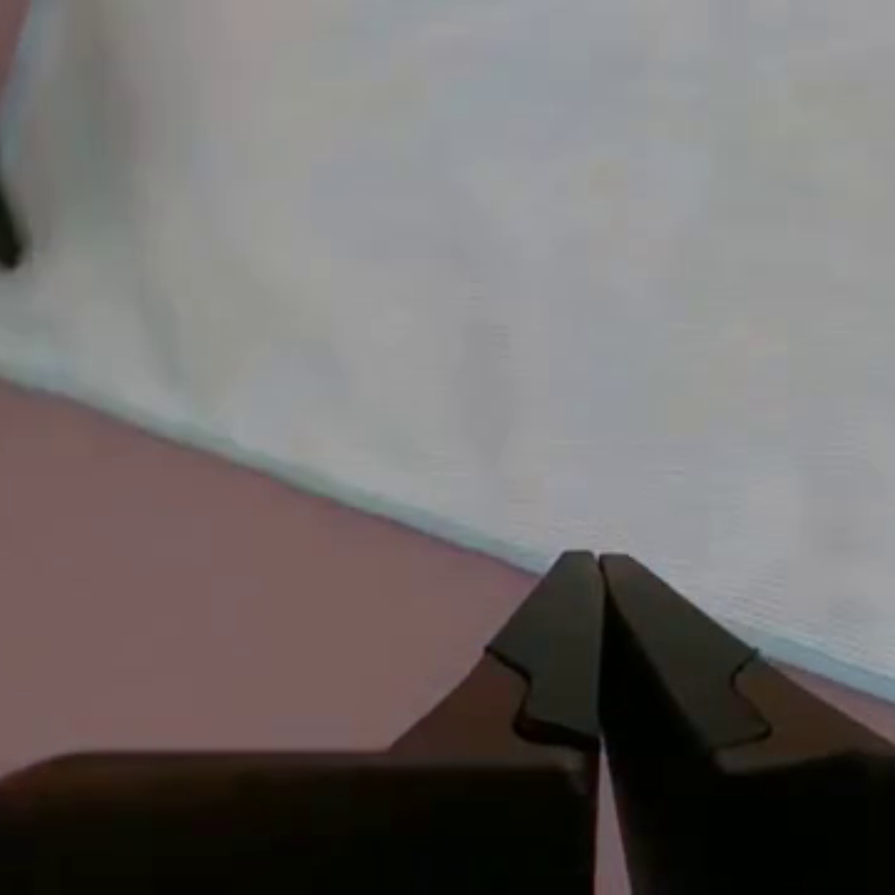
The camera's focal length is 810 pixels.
Estimate how far the cloth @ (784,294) sits to the left or right of the gripper tips. Round it.
7 centimetres right
From the camera, how far is the cloth? Round it.
about 24 centimetres
